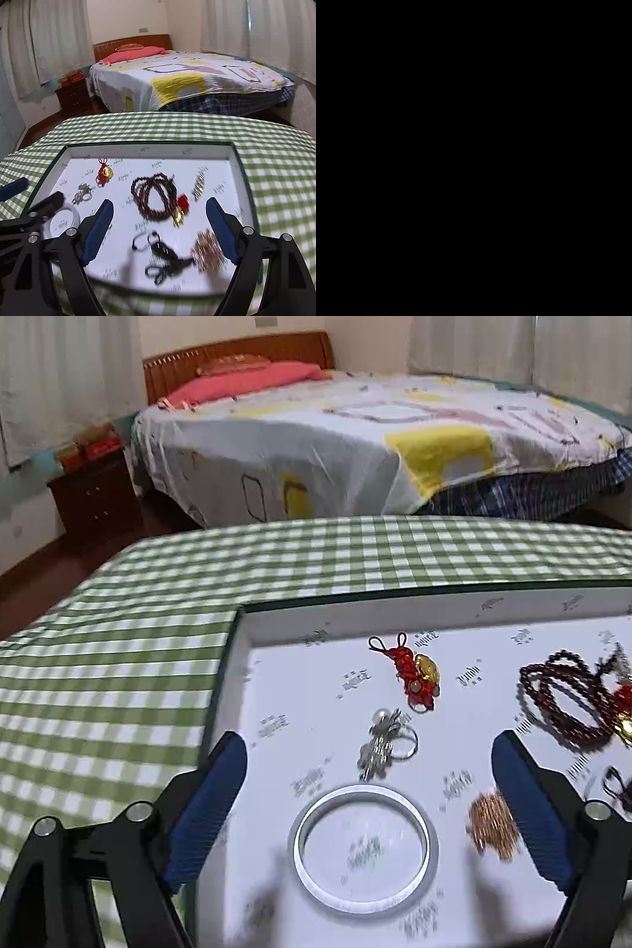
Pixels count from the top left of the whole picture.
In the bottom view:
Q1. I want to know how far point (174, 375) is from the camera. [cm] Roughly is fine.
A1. 172

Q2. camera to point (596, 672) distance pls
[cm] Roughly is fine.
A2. 19

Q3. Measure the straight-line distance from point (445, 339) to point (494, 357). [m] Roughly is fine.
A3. 0.32

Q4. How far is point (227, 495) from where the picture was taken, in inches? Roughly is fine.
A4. 35

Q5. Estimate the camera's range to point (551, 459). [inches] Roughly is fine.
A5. 24

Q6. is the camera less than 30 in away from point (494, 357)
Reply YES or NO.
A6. NO.

